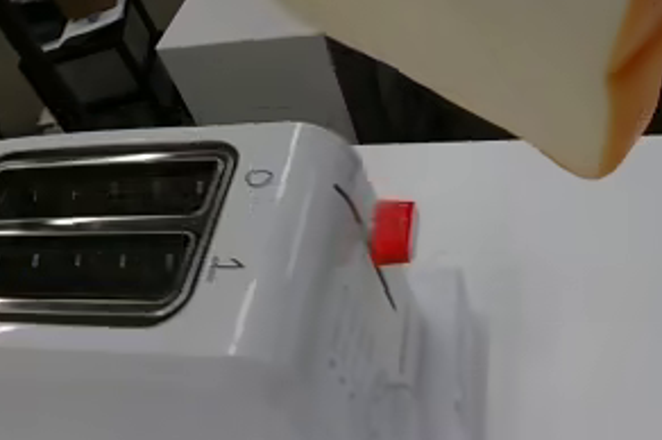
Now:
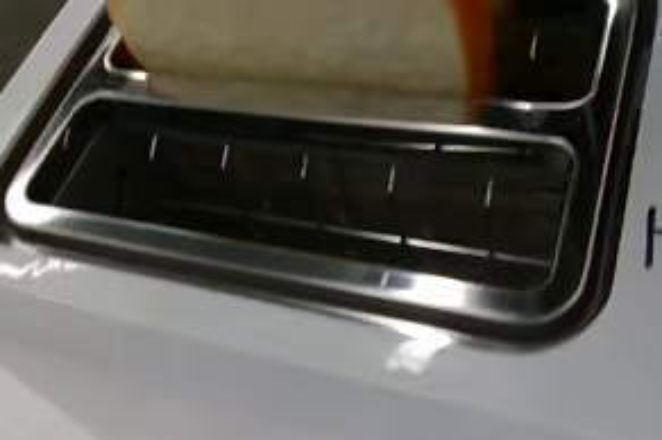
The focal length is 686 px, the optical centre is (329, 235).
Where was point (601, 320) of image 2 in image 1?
[184, 309]
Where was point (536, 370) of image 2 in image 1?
[153, 334]
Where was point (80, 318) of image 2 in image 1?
out of view
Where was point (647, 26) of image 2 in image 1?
[235, 173]
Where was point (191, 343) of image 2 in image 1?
[0, 351]
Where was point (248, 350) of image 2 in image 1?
[27, 348]
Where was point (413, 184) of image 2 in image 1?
[132, 262]
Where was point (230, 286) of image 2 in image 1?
[21, 321]
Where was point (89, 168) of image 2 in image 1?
out of view
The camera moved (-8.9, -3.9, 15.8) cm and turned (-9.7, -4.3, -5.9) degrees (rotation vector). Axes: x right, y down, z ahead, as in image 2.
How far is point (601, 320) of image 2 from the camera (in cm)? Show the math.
In image 1: (184, 309)
Lens distortion: small
Without the rotation = (184, 309) rotated by (9.7, 4.3, 5.9) degrees = (237, 180)
Parallax in x = 237 - 601 = -364 px
Pixels from centre = 237 - 329 = -92 px
Depth = (focal length * move right - pixels from centre * move ahead) / parallax = (686 * (-8.9) - (-92) * 15.8) / (-364) = (-6105.4 - (-1453.6)) / (-364) = -4651.8 / (-364) = 12.8 cm
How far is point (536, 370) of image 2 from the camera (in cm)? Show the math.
In image 1: (153, 334)
Lens distortion: small
Without the rotation = (153, 334) rotated by (9.7, 4.3, 5.9) degrees = (205, 201)
Parallax in x = 205 - 536 = -331 px
Pixels from centre = 205 - 329 = -124 px
Depth = (focal length * move right - pixels from centre * move ahead) / parallax = (686 * (-8.9) - (-124) * 15.8) / (-331) = (-6105.4 - (-1959.2)) / (-331) = -4146.2 / (-331) = 12.5 cm
